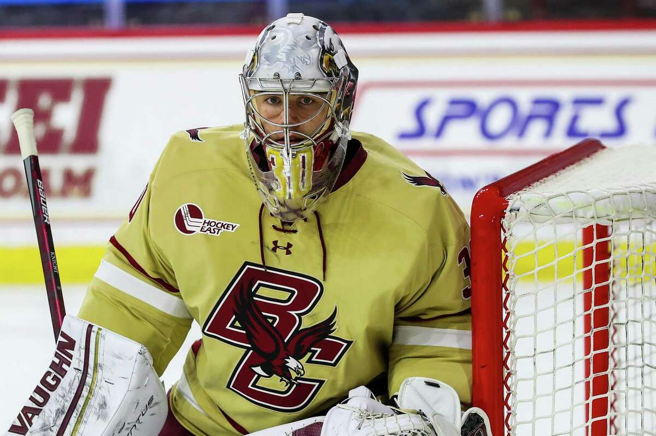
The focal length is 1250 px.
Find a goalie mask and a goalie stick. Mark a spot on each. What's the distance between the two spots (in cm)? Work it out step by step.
Goalie mask: pixel (296, 114), depth ~ 196.4 cm
Goalie stick: pixel (40, 215), depth ~ 220.7 cm
Difference across the image ~ 48.5 cm
Depth difference = 220.7 - 196.4 = 24.3 cm
Distance = sqrt(difference across the image**2 + depth difference**2) = sqrt(48.5**2 + 24.3**2) = 54.2 cm
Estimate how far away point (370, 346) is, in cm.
201.4
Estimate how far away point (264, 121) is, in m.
1.962
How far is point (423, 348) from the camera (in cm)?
201.4
